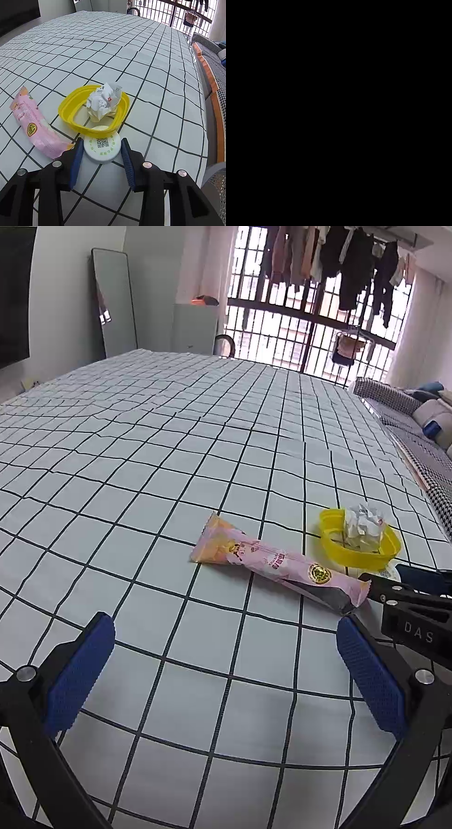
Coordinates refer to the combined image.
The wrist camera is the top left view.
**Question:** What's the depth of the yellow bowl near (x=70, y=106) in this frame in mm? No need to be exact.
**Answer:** ~133 millimeters

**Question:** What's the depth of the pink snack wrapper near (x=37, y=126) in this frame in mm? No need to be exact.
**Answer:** ~107 millimeters

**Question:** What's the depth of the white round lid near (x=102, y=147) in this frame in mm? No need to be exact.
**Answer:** ~109 millimeters

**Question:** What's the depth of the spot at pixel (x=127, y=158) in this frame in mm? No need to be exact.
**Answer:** ~92 millimeters

